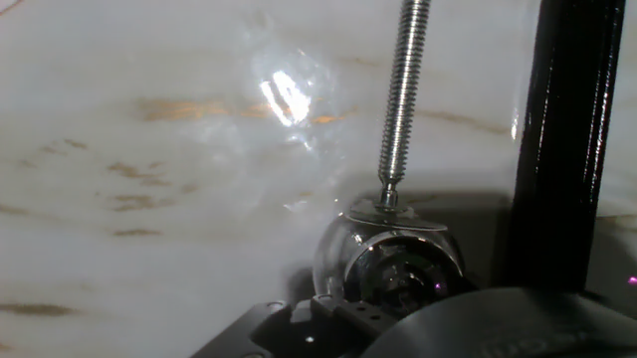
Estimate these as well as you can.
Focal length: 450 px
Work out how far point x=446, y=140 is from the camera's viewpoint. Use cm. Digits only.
27.4
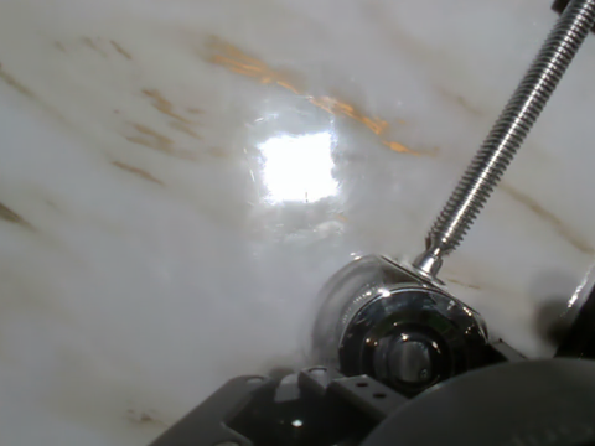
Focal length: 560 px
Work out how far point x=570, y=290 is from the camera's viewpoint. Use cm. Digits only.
28.0
